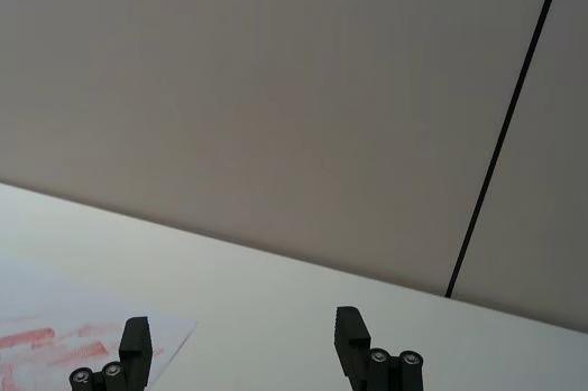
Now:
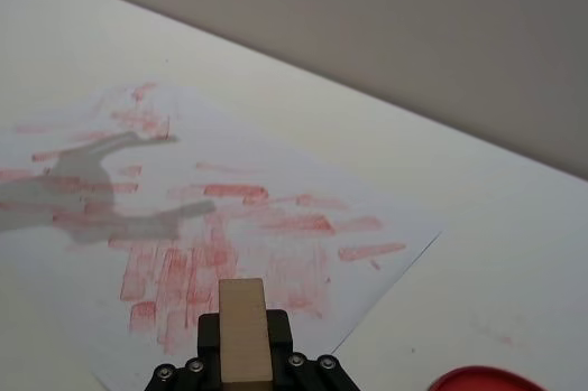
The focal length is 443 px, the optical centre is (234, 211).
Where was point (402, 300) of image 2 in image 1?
out of view
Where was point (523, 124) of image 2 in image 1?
[250, 228]
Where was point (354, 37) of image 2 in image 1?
[120, 179]
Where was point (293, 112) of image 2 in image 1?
[79, 250]
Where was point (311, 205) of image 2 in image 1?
[90, 334]
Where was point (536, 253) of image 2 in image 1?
[259, 328]
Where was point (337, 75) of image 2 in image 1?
[117, 208]
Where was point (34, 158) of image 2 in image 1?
out of view
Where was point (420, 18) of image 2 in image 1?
[161, 163]
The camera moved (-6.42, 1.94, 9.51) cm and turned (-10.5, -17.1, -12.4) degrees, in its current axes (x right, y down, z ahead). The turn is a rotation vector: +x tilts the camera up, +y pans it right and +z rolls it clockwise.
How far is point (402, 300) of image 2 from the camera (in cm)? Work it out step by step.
Match in image 1: out of view, so can't triangulate
Depth ~ 22.5 cm
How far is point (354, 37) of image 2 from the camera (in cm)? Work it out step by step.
Match in image 1: (120, 179)
Lens distortion: small
Corrected for the turn = (120, 179) rotated by (10.5, 17.1, 12.4) degrees = (271, 88)
Disparity in x = 271 - 354 = -83 px
Pixels from centre = 271 - 234 = 37 px
Depth = (focal length * move right - pixels from centre * move ahead) / disparity = (443 * (-6.42) - 37 * 9.51) / (-83) = (-2844.06 - 351.87) / (-83) = -3195.93 / (-83) = 38.5 cm
